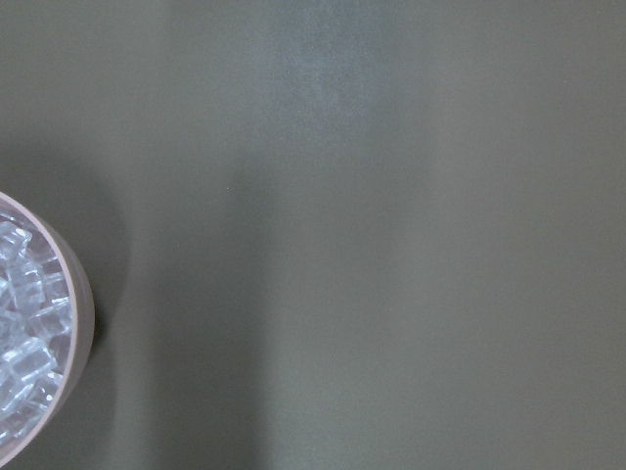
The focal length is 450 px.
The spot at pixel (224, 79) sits 40.1 cm from the camera.
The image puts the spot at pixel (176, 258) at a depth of 38.5 cm.
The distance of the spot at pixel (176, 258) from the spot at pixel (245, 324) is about 8.2 cm.
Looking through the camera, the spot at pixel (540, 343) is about 38.2 cm away.
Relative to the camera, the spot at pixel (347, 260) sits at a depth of 38.7 cm.
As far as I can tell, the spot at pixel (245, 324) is 38.0 cm from the camera.
